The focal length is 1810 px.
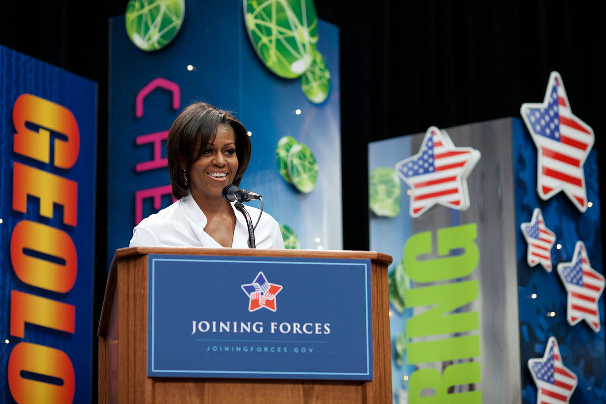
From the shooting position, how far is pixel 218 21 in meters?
9.33

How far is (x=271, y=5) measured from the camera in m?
9.65

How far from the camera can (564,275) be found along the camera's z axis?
10344 millimetres

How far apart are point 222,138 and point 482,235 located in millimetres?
5595

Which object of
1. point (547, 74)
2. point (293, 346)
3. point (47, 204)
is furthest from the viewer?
point (547, 74)

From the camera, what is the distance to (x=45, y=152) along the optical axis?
27.6 ft

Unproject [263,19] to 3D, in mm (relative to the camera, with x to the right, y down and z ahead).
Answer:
(-208, -959, 9500)

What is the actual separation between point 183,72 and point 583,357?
9.59ft

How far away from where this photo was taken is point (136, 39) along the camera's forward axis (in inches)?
383

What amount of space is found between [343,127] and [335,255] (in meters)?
8.79

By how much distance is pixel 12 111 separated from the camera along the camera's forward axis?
820 cm

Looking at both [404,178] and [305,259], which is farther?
[404,178]

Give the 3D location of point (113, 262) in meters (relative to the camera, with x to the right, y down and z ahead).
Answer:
(-0.41, 0.13, 3.89)

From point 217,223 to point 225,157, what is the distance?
0.20m

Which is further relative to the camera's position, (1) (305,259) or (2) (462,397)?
(2) (462,397)

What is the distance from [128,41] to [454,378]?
2.65 m

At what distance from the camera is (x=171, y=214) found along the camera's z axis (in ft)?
15.9

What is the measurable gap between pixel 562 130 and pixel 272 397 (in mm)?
7227

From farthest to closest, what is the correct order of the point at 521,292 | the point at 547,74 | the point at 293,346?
the point at 547,74 → the point at 521,292 → the point at 293,346

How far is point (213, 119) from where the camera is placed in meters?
4.83

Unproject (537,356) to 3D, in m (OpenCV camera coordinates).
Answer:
(1.28, 0.84, 9.90)

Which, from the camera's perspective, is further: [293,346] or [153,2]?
[153,2]

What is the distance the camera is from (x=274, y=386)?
3684 mm
